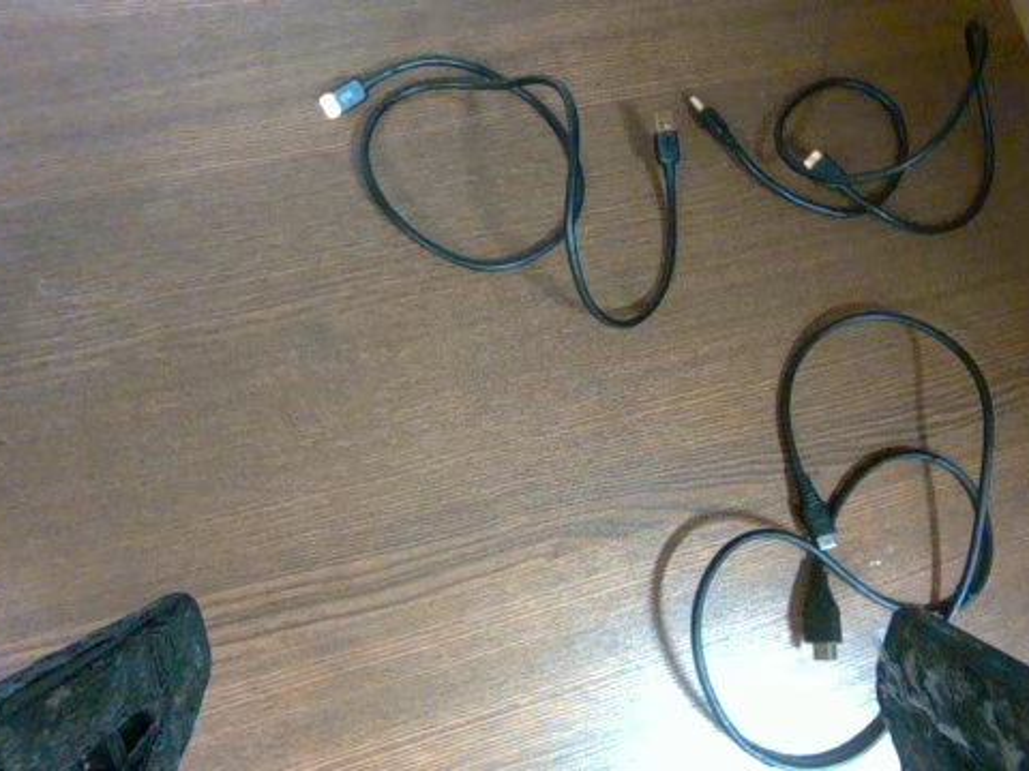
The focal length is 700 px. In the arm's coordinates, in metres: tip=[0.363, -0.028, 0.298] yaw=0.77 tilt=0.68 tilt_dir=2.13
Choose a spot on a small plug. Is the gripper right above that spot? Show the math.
Small plug: pixel (819, 602)
Going straight down, the gripper lands at: (460, 571)
Error right in the image ≈ 0.217 m
Error up in the image ≈ -0.019 m
Image right, in the arm's axes = (cos(yaw), sin(yaw)) = (cos(0.77), sin(0.77)) = (0.718, 0.696)
Image up, in the arm's axes = (-sin(yaw), cos(yaw)) = (-0.696, 0.718)
Move = error right × image right + error up × image up = 0.217 × (0.718, 0.696) + (-0.019) × (-0.696, 0.718) = (0.169, 0.137) m
Target = tip + move = (0.363, -0.028) + (0.169, 0.137) = (0.532, 0.109) m
Distance to move = √(0.169² + 0.137²) = 0.218 m
Lined up (within 0.02 m)? 0.218 ≥ 0.02, so no
